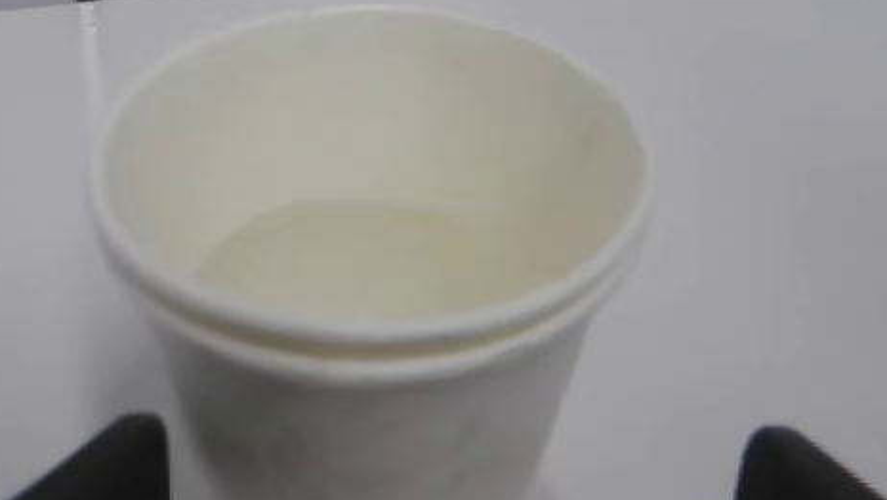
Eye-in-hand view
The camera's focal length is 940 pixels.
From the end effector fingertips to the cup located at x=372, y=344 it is 3.8 cm.
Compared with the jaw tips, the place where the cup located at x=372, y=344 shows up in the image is higher.
